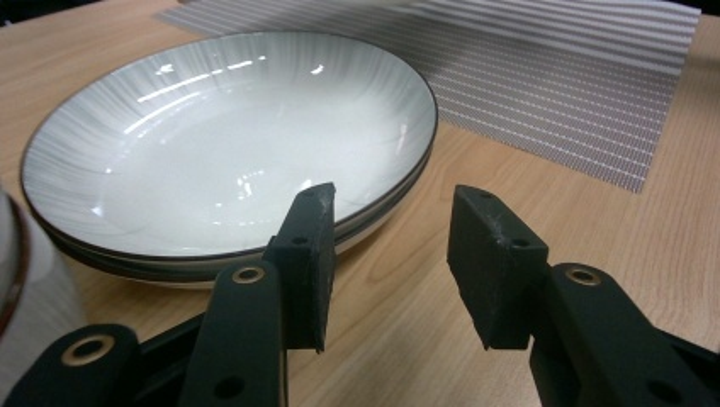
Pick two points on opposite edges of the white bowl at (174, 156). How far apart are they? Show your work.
Actual size ≈ 16.9 cm
Edges: (25, 196), (432, 94)
Apparent size = √((432 − 25)² + (196 − 94)²) = 420 px
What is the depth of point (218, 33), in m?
0.34
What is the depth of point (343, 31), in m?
0.34
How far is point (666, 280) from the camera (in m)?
0.15
